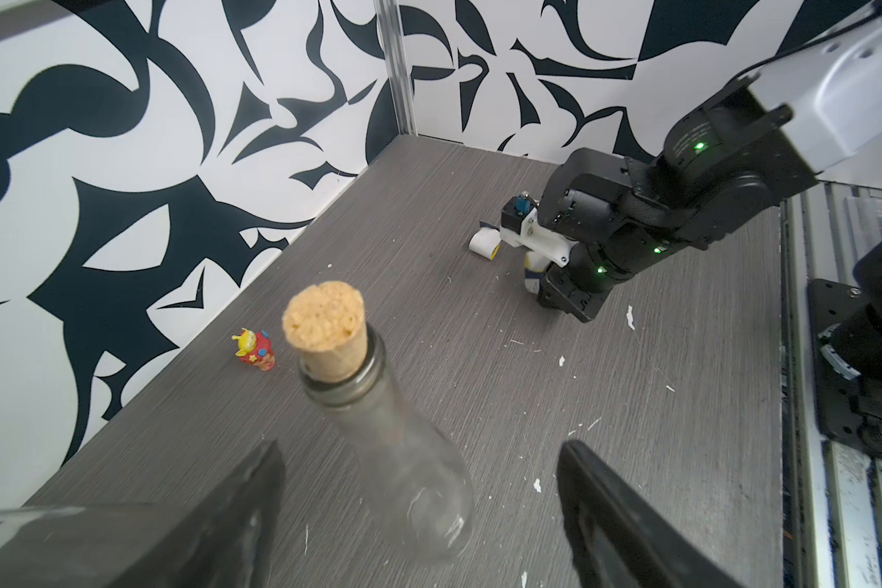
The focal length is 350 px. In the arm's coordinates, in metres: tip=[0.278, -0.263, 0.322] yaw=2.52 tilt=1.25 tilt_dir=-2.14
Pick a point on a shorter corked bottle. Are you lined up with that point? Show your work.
Shorter corked bottle: pixel (324, 329)
Going straight down, the gripper lands at: (473, 576)
Gap right in the picture ≈ -0.018 m
Gap up in the picture ≈ 0.022 m
Picture right, in the arm's axes = (cos(yaw), sin(yaw)) = (cos(2.52), sin(2.52)) = (-0.813, 0.582)
Picture up, in the arm's axes = (-sin(yaw), cos(yaw)) = (-0.582, -0.813)
Move = gap right × picture right + gap up × picture up = -0.018 × (-0.813, 0.582) + 0.022 × (-0.582, -0.813) = (0.002, -0.028) m
Target = tip + move = (0.278, -0.263) + (0.002, -0.028) = (0.280, -0.291) m
Distance to move = √(0.002² + (-0.028)²) = 0.028 m
Lined up (within 0.02 m)? 0.028 ≥ 0.02, so no
